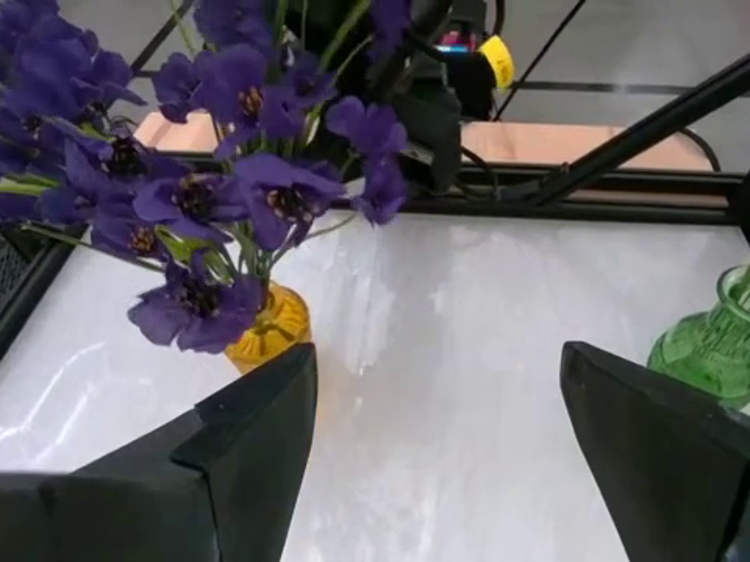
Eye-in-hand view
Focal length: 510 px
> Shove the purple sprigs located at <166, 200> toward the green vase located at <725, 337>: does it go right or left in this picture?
right
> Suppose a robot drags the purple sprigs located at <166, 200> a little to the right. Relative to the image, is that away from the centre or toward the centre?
toward the centre
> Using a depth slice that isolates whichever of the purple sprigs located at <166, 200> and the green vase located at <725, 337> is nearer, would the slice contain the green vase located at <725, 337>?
no
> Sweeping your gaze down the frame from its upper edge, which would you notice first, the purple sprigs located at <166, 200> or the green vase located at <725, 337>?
the purple sprigs
